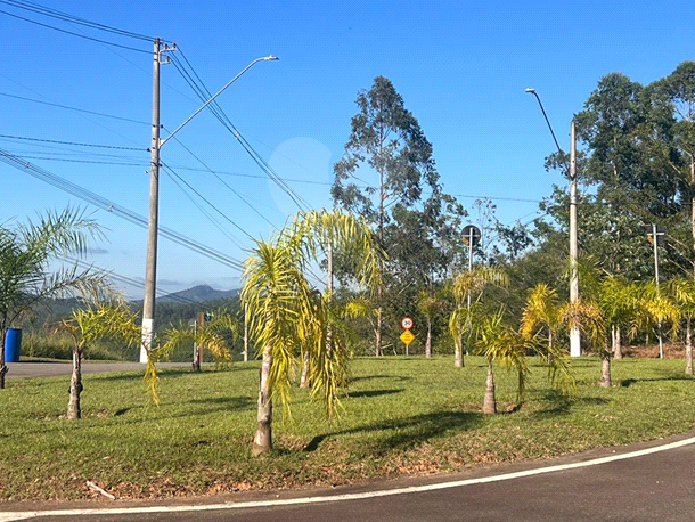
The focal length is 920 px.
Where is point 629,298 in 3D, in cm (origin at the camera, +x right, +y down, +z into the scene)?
(599, 77, 1966)

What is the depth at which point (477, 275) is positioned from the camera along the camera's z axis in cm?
1830

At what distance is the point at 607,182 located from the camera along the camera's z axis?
64104mm

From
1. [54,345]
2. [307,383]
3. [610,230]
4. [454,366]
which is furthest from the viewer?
[610,230]

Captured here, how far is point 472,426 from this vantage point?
11889 millimetres

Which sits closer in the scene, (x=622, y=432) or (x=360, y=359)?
(x=622, y=432)

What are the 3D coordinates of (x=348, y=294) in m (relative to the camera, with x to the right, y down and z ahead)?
(0.01, 0.84, 23.31)

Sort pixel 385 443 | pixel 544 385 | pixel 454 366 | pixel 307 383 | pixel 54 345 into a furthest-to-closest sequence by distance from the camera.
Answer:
pixel 54 345 > pixel 454 366 > pixel 544 385 > pixel 307 383 > pixel 385 443

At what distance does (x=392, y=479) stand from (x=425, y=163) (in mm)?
44298

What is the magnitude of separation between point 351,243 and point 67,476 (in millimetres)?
3562

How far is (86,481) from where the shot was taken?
849 cm

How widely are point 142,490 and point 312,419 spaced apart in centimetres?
374

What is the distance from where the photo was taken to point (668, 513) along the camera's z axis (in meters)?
7.71

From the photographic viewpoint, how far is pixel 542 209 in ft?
212

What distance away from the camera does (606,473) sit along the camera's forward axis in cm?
964

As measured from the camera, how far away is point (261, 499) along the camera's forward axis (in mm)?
8227

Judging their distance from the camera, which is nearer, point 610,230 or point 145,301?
point 145,301

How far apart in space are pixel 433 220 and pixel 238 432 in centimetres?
4247

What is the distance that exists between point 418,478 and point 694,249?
5025 centimetres

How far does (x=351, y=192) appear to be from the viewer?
50674 mm

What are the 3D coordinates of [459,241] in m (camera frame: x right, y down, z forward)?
(6.68, -1.21, 54.73)

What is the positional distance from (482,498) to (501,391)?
762cm

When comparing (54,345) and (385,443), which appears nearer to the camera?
(385,443)
